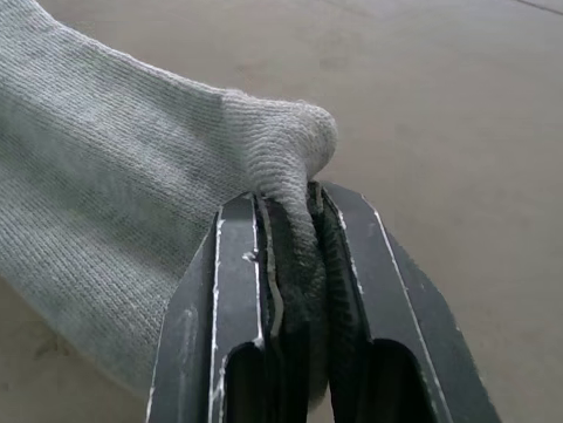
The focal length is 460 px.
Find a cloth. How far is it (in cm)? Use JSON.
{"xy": [84, 164], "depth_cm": 11.6}
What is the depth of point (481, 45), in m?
0.160
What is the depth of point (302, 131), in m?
0.095
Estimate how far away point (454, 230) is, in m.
0.129
